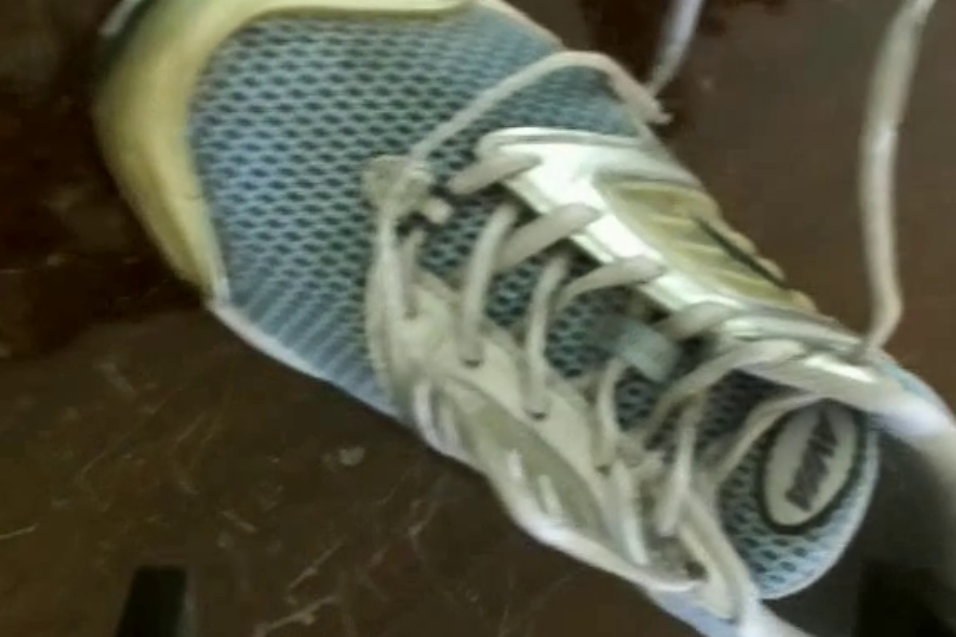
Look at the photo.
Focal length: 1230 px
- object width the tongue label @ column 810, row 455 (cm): 2
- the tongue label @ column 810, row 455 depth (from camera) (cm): 24
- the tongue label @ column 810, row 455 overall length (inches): 1
